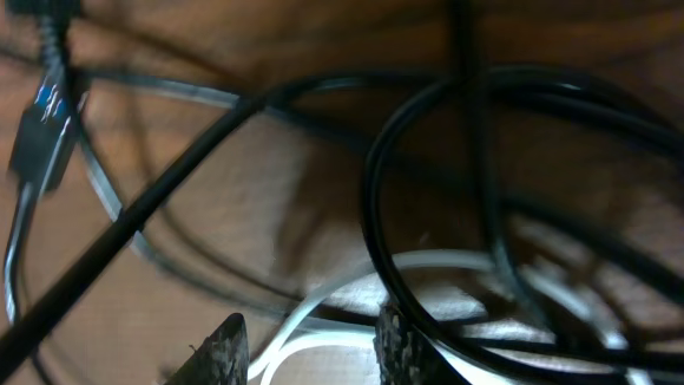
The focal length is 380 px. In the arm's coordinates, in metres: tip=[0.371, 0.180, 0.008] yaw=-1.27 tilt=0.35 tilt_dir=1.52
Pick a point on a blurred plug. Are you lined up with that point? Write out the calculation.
Blurred plug: at (43, 136)
Spot straight below the gripper: (322, 314)
Gap right in the image ≈ -0.088 m
Gap up in the image ≈ 0.047 m
Image right, in the arm's axes = (cos(yaw), sin(yaw)) = (cos(-1.27), sin(-1.27)) = (0.296, -0.955)
Image up, in the arm's axes = (-sin(yaw), cos(yaw)) = (0.955, 0.296)
Move = gap right × image right + gap up × image up = -0.088 × (0.296, -0.955) + 0.047 × (0.955, 0.296) = (0.019, 0.098) m
Goal = tip + move = (0.371, 0.180) + (0.019, 0.098) = (0.390, 0.278) m
Distance to move = √(0.019² + 0.098²) = 0.100 m
Lined up (within 0.02 m)? 0.100 ≥ 0.02, so no
